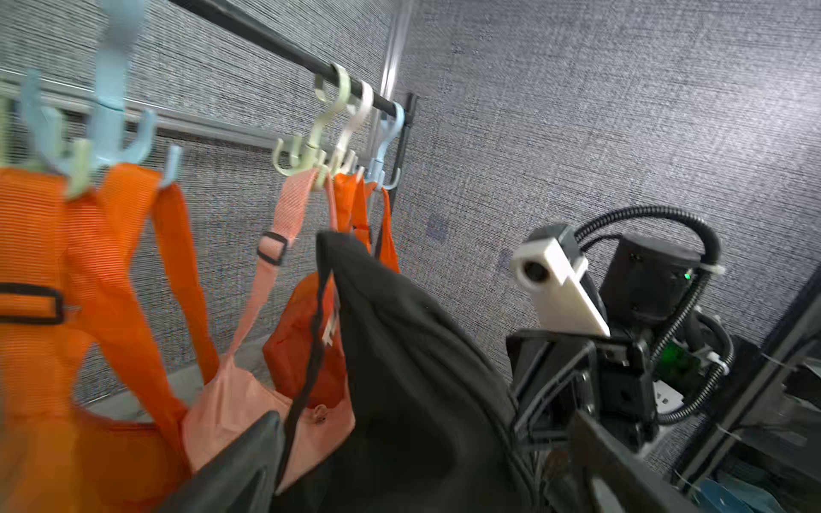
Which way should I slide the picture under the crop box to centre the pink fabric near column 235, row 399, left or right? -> Right.
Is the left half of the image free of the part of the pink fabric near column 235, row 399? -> No.
